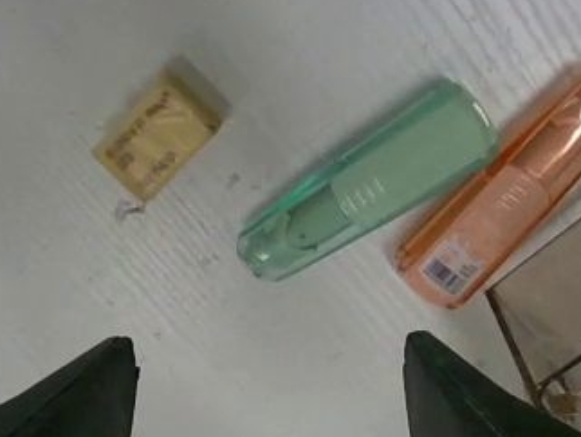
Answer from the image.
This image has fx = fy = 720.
1. Now find how far the point at x=266, y=383 is from the point at x=356, y=260. Answer in mm. Format: JSON
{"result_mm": 56}
2. distance from the point at x=343, y=288 to the point at x=332, y=432 (mm)? Format: JSON
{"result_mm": 57}
3. What's the z-distance of the point at x=430, y=210 from the camera (mm)? Format: JSON
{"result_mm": 224}
4. Work out how far the point at x=266, y=383 is from the camera's viewpoint. Answer in mm. Format: JSON
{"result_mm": 248}
5. which is nearer, the point at x=489, y=148 or the point at x=332, y=432
Format: JSON
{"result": "point at x=489, y=148"}
6. Let me know the depth of the point at x=356, y=260. Answer in mm. Format: JSON
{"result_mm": 232}
7. Judging from the image, how far is the point at x=275, y=275 from the point at x=430, y=210 (mm)? Format: JSON
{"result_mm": 53}
